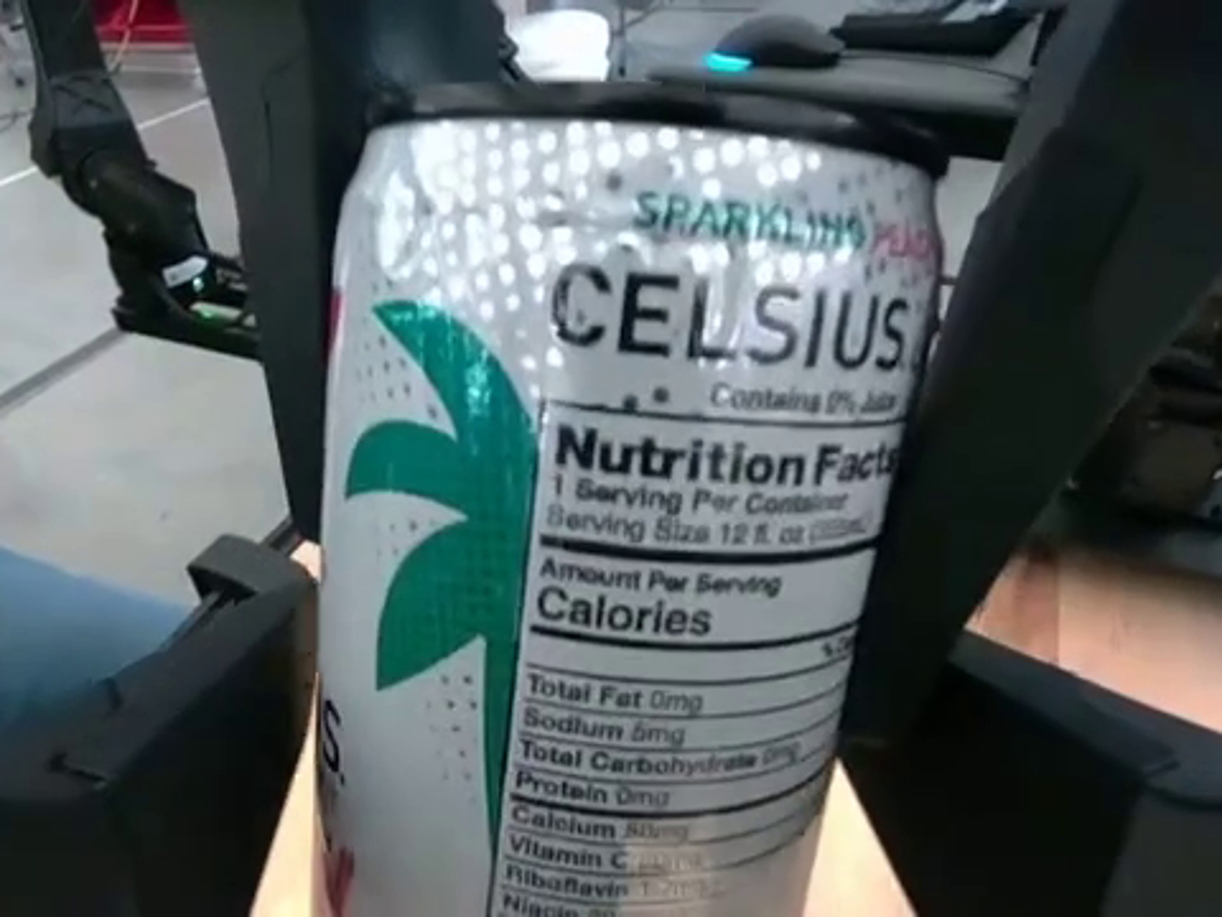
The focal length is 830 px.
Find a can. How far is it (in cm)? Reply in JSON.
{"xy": [637, 255], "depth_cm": 5.8}
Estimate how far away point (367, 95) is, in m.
0.086
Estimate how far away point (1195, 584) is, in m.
0.348
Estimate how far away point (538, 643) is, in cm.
6.4
